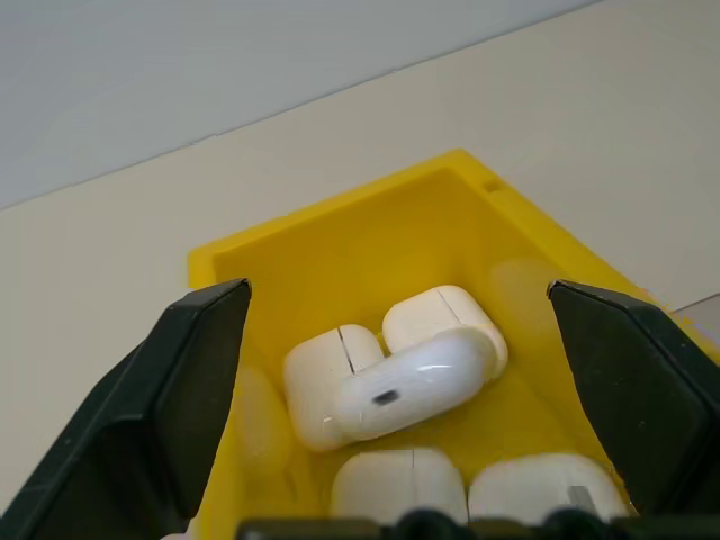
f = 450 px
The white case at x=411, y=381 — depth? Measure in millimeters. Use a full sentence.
The camera is separated from the white case at x=411, y=381 by 154mm.
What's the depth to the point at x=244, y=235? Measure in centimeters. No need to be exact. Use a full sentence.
The range from the camera to the point at x=244, y=235 is 17cm.
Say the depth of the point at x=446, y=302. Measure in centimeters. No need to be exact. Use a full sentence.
In this image, the depth of the point at x=446, y=302 is roughly 18cm.
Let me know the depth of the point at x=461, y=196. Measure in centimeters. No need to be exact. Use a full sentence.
Looking through the camera, the point at x=461, y=196 is about 18cm away.
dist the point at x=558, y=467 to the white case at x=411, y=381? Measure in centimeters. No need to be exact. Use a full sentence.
The actual distance between the point at x=558, y=467 and the white case at x=411, y=381 is close to 5cm.
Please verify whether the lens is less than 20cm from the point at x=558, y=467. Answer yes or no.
Yes.
